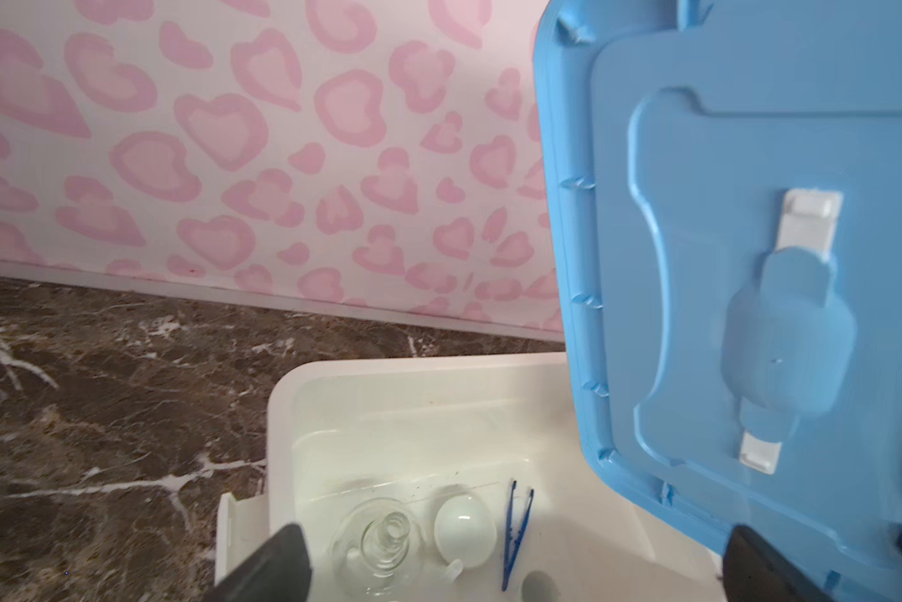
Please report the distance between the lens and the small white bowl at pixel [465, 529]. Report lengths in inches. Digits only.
17.0
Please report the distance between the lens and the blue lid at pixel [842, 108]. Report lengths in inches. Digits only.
6.2
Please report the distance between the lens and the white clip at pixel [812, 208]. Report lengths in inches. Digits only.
7.0
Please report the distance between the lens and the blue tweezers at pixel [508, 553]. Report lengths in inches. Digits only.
18.0
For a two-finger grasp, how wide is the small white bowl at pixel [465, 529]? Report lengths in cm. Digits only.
6.0
